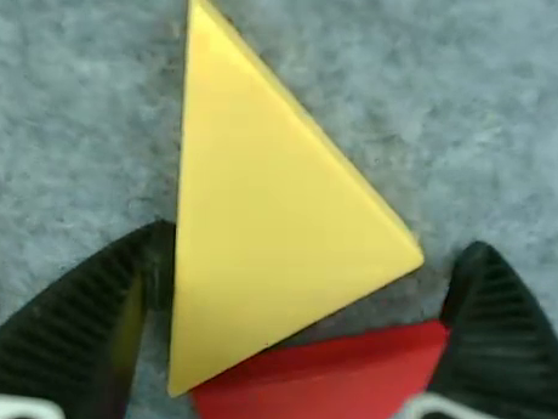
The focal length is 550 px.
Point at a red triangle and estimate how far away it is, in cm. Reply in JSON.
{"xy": [356, 379], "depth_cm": 12.4}
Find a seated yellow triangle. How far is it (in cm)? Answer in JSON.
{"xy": [289, 237], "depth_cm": 9.9}
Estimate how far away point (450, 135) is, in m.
0.10
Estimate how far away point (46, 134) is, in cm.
10.1
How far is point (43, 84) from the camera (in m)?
0.10
